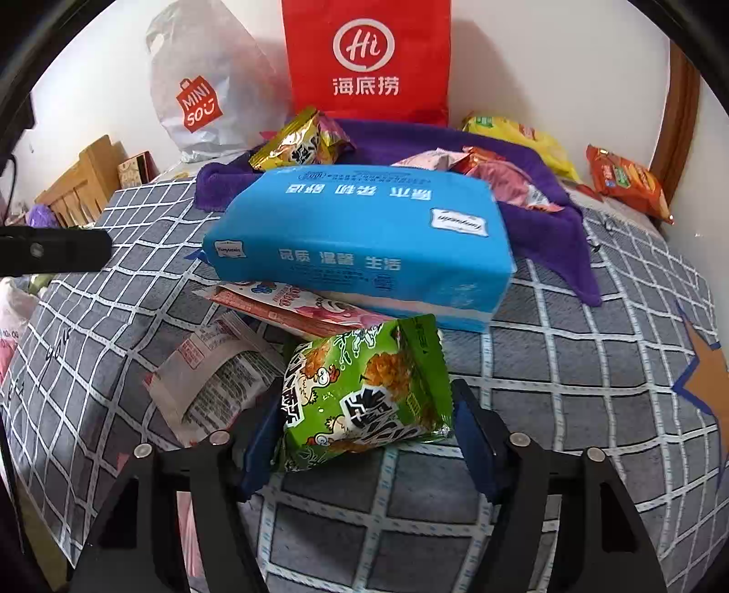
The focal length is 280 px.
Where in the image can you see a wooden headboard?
(77, 187)

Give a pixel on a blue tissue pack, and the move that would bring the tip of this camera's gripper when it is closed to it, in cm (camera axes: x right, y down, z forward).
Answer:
[359,236], offset (-0.6, -6.8, -1.3)

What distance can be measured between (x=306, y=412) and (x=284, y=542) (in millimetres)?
63

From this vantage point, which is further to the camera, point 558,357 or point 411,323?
point 558,357

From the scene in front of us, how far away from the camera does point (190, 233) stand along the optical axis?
0.226 metres

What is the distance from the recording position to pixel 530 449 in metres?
0.066

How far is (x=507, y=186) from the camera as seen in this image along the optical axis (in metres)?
0.175

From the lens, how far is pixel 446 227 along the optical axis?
4.60 inches

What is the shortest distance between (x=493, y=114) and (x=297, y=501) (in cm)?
54.8

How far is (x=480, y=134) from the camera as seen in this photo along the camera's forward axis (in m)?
0.305

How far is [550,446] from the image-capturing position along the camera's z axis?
10.6 centimetres

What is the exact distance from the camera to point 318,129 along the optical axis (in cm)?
19.5

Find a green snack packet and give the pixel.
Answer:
(365, 392)

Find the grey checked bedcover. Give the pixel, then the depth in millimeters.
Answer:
[569,364], 132 millimeters

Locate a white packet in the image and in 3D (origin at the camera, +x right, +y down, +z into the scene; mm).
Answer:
(214, 378), at (-74, 32, 116)

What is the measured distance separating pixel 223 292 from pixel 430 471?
0.128m

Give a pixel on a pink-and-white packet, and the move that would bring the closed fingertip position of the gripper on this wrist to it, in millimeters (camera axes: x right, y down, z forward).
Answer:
(296, 305), offset (-36, -39, 0)

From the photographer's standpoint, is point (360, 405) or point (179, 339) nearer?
point (360, 405)

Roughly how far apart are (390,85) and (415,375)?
1.231 ft

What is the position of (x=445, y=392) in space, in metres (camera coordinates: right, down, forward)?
(0.027, 0.029, 0.095)

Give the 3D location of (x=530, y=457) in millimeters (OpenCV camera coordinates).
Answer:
(46, 42, 63)

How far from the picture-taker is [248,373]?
0.400ft

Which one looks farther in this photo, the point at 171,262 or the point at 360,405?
the point at 171,262
